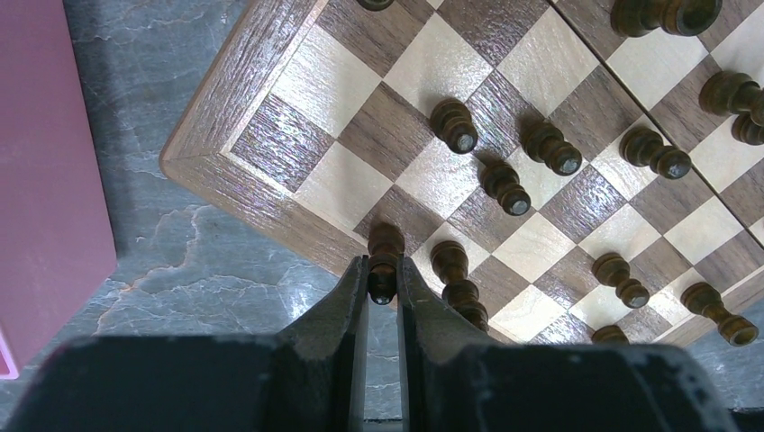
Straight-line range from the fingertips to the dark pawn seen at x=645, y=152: 0.113m.
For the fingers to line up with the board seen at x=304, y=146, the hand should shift 0.032m to the left.
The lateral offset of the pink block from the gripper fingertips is 0.130m to the left.
